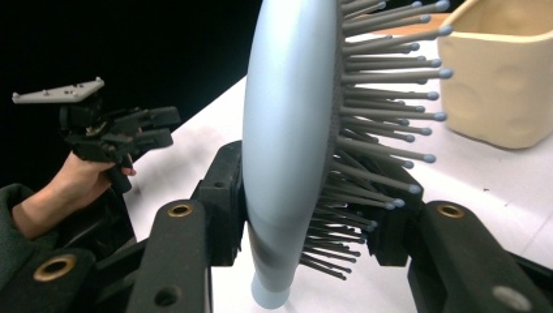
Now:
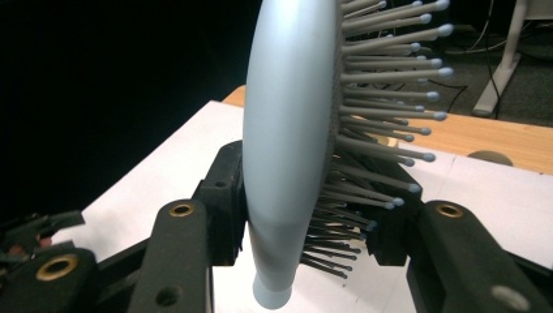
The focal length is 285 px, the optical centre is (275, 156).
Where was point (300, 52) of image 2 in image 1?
moved
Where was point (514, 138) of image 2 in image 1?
out of view
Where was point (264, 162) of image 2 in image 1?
moved
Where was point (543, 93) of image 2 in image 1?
out of view
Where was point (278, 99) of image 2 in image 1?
moved
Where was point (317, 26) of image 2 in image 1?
moved
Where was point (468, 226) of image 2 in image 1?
on the gripper
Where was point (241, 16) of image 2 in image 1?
out of view
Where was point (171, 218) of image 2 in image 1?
on the gripper
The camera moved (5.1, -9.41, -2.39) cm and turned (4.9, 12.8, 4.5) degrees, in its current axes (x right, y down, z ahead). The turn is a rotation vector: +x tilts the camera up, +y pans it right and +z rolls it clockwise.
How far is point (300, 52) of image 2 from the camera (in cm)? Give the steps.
Same point in image 1: it moved, so can't triangulate
Depth ≈ 5.6 cm
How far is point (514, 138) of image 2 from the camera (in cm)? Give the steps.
Same point in image 1: out of view, so can't triangulate
Depth ≈ 36.1 cm
